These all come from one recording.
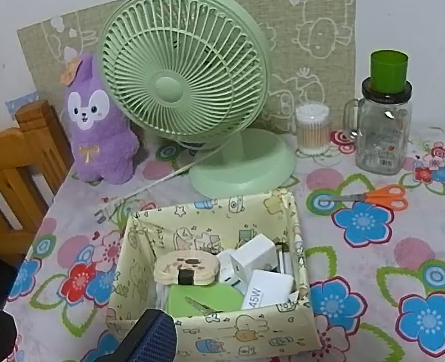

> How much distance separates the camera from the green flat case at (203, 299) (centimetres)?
41.3
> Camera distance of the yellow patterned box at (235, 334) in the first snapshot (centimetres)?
34.4
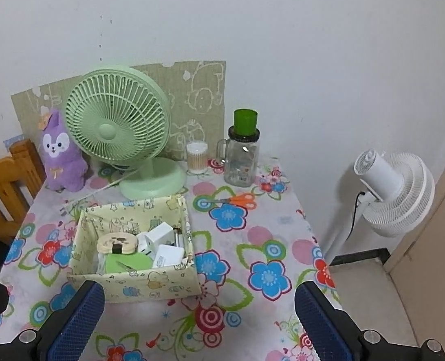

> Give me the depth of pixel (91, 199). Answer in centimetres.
57.0
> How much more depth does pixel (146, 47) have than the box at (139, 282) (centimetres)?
19.8
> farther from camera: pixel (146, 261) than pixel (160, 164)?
No.
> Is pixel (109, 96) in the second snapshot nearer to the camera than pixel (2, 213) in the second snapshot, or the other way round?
pixel (109, 96) in the second snapshot
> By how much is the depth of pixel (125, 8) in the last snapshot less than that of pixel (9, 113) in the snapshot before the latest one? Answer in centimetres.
29.5
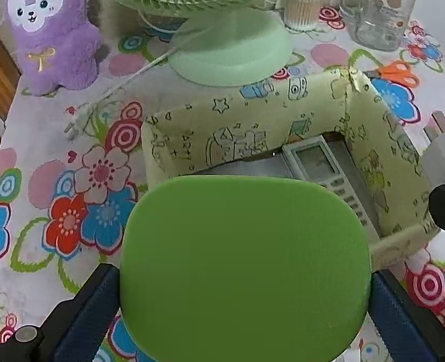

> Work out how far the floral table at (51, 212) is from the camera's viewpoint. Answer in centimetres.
32.2
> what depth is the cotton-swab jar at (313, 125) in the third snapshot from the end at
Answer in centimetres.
60.2
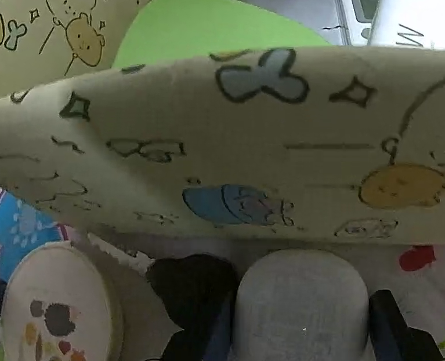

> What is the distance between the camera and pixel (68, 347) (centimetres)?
13.0
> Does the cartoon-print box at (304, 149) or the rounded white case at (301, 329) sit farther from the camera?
rounded white case
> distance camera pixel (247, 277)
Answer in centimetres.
11.4
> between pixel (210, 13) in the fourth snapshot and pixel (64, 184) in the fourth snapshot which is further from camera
pixel (210, 13) in the fourth snapshot
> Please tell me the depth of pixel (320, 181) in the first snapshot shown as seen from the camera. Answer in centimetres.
58.4
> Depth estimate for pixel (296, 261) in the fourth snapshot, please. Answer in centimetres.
11.0
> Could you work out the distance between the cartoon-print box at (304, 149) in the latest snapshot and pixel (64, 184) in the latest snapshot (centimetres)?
6.8
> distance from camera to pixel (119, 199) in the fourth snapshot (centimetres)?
9.8
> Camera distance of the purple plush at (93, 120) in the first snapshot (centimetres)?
62.9
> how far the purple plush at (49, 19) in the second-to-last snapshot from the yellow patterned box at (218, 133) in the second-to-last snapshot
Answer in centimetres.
27.8
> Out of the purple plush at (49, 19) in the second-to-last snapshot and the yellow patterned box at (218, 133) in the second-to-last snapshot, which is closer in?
yellow patterned box
